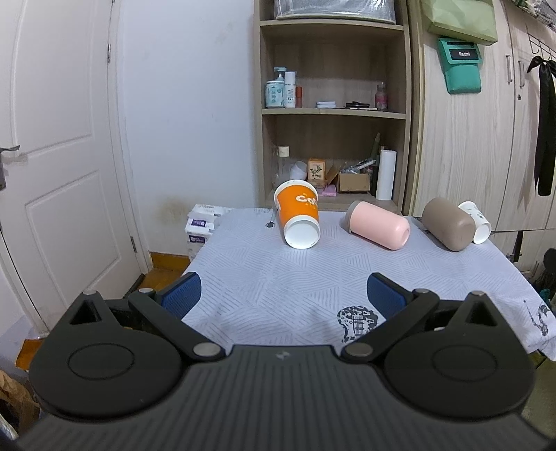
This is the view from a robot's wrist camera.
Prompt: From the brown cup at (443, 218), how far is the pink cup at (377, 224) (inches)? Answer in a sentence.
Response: In the real scene, the brown cup at (443, 218) and the pink cup at (377, 224) are separated by 5.3 inches, point to point.

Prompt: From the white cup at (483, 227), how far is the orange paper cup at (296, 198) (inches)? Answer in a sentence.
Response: In the real scene, the white cup at (483, 227) and the orange paper cup at (296, 198) are separated by 15.4 inches, point to point.

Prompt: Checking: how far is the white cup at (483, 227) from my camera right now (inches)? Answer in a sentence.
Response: In camera coordinates, the white cup at (483, 227) has a depth of 16.0 inches.

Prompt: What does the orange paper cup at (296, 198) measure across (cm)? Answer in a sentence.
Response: For the orange paper cup at (296, 198), the width is 6.8 centimetres.

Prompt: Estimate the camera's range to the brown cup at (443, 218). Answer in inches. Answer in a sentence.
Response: The brown cup at (443, 218) appears at a camera distance of 16.3 inches.

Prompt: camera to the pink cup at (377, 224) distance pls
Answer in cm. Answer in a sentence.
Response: The pink cup at (377, 224) appears at a camera distance of 42.4 centimetres.

